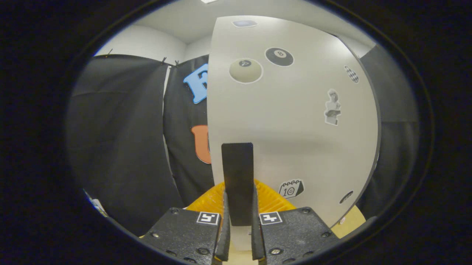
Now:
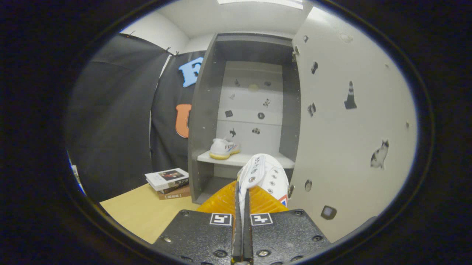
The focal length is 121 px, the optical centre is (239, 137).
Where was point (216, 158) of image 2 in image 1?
hidden
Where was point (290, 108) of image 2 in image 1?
hidden
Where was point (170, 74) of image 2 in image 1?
[175, 90]
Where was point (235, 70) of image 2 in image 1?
hidden
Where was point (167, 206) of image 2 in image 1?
hidden
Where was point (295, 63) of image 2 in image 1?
hidden
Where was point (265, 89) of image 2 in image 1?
hidden
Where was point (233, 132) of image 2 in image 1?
hidden
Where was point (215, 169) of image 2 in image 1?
hidden
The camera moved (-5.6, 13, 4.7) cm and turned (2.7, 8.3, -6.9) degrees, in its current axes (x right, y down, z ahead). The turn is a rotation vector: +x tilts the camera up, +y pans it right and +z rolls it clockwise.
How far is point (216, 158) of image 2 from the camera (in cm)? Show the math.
In image 1: hidden, so can't triangulate
Depth ≈ 38.2 cm
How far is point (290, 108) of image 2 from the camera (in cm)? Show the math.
In image 1: hidden, so can't triangulate
Depth ≈ 47.8 cm
